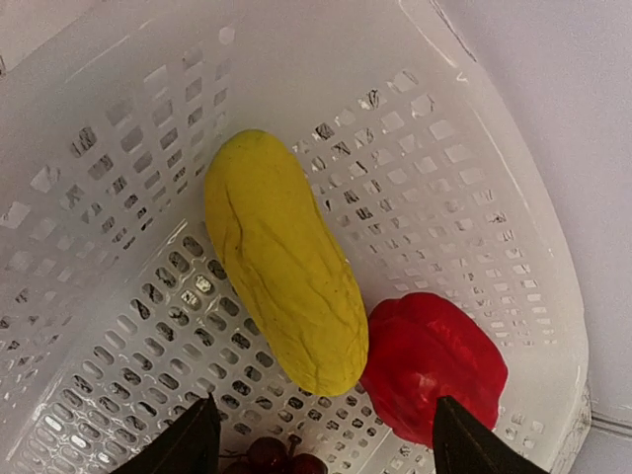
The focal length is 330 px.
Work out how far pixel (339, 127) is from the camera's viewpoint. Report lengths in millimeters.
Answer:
123
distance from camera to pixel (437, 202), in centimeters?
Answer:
12.7
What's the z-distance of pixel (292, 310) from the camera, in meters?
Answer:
0.120
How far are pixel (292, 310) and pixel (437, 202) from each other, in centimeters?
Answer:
7.0
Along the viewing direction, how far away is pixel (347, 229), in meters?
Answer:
0.169
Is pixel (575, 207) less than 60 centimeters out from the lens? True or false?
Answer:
true
